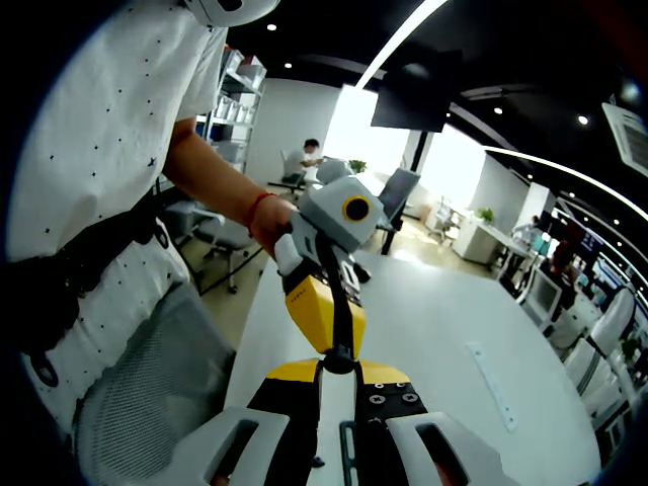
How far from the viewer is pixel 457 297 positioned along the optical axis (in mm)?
713

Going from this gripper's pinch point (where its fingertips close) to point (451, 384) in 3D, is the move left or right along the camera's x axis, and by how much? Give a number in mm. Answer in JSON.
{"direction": "right", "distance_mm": 256}

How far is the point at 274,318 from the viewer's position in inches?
17.10

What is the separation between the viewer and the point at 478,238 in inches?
130.56

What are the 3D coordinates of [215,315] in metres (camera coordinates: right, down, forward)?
(-0.791, 0.369, 1.242)

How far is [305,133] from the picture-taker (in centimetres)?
355.8

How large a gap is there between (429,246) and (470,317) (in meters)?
3.28

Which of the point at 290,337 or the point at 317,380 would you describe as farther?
the point at 290,337

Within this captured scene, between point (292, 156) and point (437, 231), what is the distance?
322.1 centimetres

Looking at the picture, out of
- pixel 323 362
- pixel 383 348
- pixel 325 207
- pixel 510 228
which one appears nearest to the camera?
pixel 323 362

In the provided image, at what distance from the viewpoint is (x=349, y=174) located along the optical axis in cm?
21.1

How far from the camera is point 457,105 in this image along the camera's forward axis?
8.458 ft

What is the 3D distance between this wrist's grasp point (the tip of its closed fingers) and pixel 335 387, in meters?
0.26

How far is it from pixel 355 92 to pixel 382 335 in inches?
171.30

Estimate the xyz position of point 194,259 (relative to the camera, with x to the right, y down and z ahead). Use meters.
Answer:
(-1.225, -0.002, 1.610)

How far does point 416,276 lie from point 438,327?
263 millimetres

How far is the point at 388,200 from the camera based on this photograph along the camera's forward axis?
946 millimetres

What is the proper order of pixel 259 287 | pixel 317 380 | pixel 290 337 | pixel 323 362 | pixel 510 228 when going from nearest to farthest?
pixel 317 380, pixel 323 362, pixel 290 337, pixel 259 287, pixel 510 228

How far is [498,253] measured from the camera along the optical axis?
348.8cm

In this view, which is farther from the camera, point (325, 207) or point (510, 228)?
point (510, 228)

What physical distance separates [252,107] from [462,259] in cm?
436.3

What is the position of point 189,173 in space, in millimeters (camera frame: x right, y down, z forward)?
(-229, -137, 265)

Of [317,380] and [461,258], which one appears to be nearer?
[317,380]

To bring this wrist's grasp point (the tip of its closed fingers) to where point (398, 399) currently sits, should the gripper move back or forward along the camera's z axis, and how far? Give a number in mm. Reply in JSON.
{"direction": "back", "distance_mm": 56}

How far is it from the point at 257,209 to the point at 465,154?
17.705 feet

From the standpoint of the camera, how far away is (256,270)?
5.789 ft

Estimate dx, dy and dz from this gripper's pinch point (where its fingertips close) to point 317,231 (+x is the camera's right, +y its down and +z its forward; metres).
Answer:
(-0.021, -0.090, 0.089)
